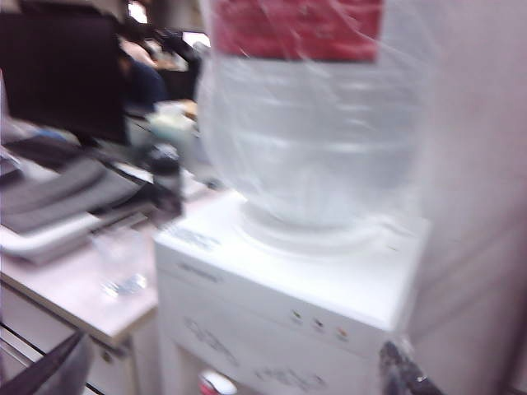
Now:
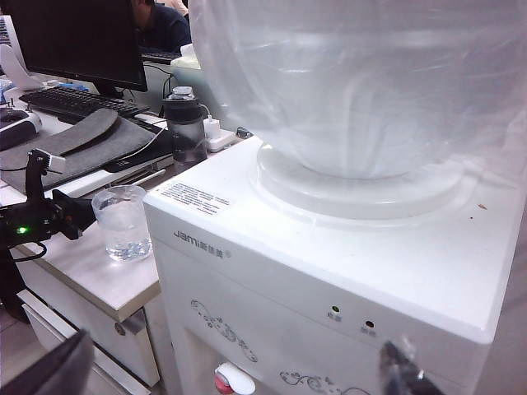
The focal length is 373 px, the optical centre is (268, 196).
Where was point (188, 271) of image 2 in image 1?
[186, 296]
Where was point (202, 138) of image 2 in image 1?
[179, 189]
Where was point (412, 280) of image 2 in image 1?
[347, 294]
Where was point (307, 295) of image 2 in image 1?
[278, 306]
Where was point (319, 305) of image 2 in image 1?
[287, 313]
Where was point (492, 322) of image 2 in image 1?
[393, 318]
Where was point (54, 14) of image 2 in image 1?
[46, 74]
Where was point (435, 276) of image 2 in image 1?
[360, 291]
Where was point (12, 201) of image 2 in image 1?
[6, 239]
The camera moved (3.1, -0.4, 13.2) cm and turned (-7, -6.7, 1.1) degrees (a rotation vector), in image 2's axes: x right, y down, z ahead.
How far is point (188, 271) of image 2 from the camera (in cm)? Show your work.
Same point in image 1: (186, 296)
Lens distortion: small
With the camera's turn undone = (186, 296) rotated by (7, 6.7, -1.1) degrees = (234, 248)
Disparity in x = 234 - 188 = 46 px
Pixels from centre = 234 - 268 = -34 px
Depth = (focal length × move right - pixels from centre × move ahead) / disparity = (373 × 3.1 - (-34) × 13.2) / 46 = (1156.3 - (-448.8)) / 46 = 1605.1 / 46 = 34.9 cm
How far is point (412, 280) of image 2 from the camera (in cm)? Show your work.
Same point in image 1: (347, 294)
Lens distortion: small
With the camera's turn undone = (347, 294) rotated by (7, 6.7, -1.1) degrees = (393, 247)
Disparity in y = 247 - 280 = -33 px
Pixels from centre = 247 - 196 = 51 px
Depth = (focal length × move down - pixels from centre × move ahead) / disparity = (373 × (-0.4) - 51 × 13.2) / (-33) = (-149.2 - 673.2) / (-33) = -822.4 / (-33) = 24.9 cm
